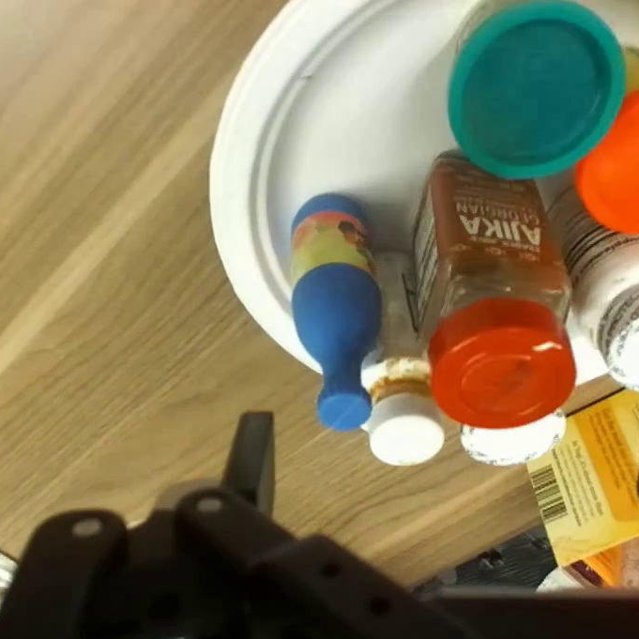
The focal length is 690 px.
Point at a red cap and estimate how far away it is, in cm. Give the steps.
Pixel: (504, 373)
Opposite edges: (431, 375), (571, 351)
Apparent size = sqrt((571 - 431)**2 + (375 - 351)**2) = 142 px
Physical size ~ 4.1 cm
Depth = focal length * physical size / apparent size = 690 * 4.1 / 142 = 19.9 cm
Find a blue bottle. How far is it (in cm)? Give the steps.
Pixel: (338, 296)
Opposite edges: (293, 313), (380, 310)
Apparent size = sqrt((380 - 293)**2 + (313 - 310)**2) = 87 px
Physical size ~ 3.1 cm
Depth = focal length * physical size / apparent size = 690 * 3.1 / 87 = 24.6 cm
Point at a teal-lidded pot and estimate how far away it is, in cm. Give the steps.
Pixel: (538, 67)
Opposite edges: (448, 89), (624, 89)
Apparent size = 624 - 448 = 176 px
Physical size ~ 5.0 cm
Depth = focal length * physical size / apparent size = 690 * 5.0 / 176 = 19.6 cm
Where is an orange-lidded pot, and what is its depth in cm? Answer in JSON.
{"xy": [492, 292], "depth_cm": 21.2}
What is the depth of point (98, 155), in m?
0.273
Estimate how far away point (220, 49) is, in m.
0.247
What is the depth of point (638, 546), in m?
0.381
